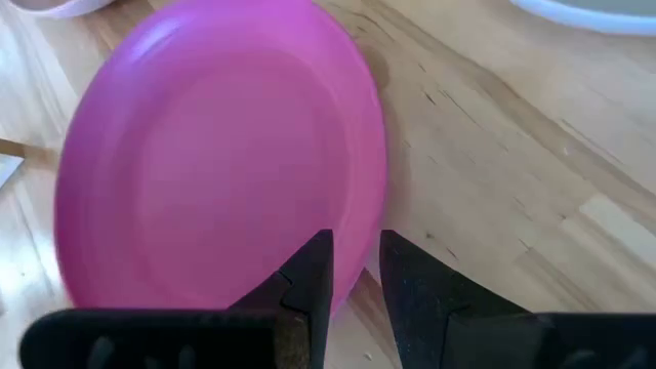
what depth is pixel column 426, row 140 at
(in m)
0.149

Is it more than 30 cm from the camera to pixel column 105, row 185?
no

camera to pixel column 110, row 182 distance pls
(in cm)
20.1

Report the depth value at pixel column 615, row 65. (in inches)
5.0

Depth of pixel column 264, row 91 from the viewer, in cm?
18.1

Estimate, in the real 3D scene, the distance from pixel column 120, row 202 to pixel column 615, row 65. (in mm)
255

